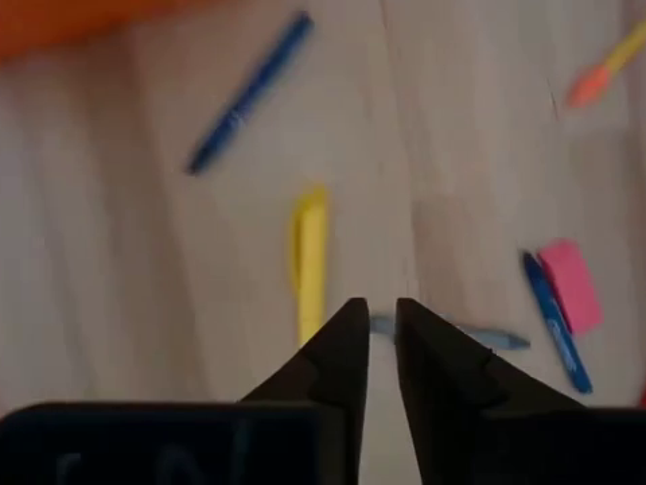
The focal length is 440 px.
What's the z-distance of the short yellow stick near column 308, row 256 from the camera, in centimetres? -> 20.2 cm
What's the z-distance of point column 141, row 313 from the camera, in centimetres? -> 19.7 cm
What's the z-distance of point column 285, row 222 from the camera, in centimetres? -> 20.4 cm
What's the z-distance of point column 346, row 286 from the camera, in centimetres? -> 21.0 cm
